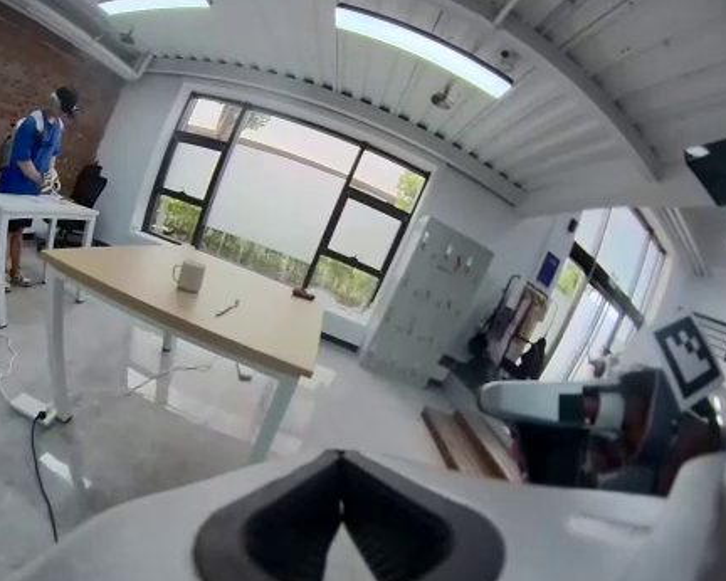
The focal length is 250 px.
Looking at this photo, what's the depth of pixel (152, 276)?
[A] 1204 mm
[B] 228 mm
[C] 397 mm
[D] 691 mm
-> [D] 691 mm
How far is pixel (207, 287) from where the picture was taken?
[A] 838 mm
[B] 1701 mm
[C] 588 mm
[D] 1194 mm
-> [A] 838 mm
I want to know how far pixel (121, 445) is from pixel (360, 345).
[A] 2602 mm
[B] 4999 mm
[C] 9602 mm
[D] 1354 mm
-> [A] 2602 mm
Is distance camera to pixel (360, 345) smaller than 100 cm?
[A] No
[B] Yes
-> [A] No
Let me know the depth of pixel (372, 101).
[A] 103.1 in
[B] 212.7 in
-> [A] 103.1 in
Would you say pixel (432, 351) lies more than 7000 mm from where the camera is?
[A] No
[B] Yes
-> [A] No
